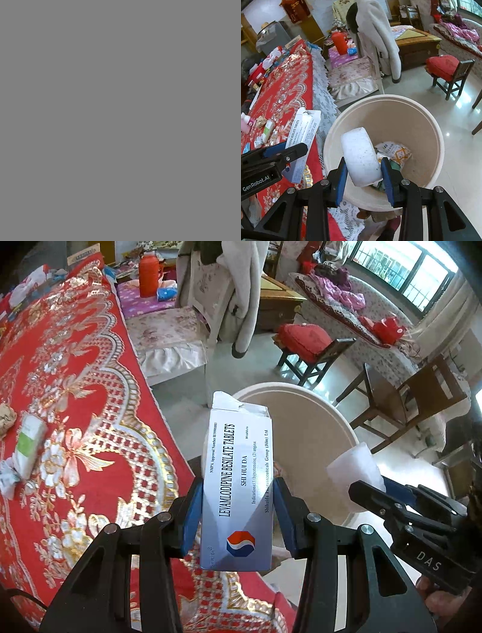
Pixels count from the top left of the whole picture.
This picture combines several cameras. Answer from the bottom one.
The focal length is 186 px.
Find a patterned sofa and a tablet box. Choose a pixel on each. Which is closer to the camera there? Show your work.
Patterned sofa: pixel (345, 313), depth ≈ 144.2 cm
Tablet box: pixel (239, 482), depth ≈ 11.1 cm
Depths: 11.1 < 144.2
Closer to the camera: tablet box
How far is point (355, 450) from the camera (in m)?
0.128
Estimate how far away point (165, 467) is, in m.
0.161
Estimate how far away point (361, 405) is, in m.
1.392
